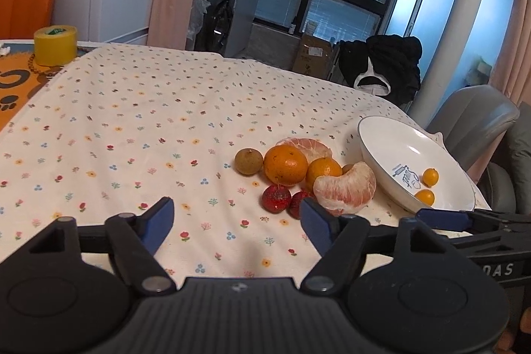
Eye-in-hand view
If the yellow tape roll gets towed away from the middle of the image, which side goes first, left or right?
left

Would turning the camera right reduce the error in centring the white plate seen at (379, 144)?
yes

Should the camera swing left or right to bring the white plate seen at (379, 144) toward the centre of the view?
right

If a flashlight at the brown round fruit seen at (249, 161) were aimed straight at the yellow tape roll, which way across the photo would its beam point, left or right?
left

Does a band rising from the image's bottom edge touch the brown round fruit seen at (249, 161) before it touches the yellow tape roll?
yes

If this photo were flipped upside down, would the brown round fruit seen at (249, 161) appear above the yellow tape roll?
yes

